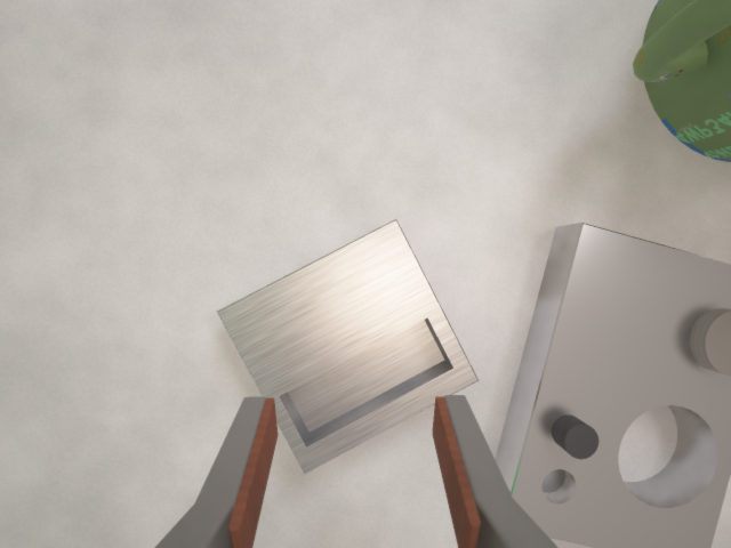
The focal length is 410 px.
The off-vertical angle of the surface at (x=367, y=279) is 90°.
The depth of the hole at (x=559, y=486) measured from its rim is 0.3 inches.
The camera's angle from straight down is 4°.
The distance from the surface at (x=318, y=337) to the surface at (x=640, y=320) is 4.5 inches.
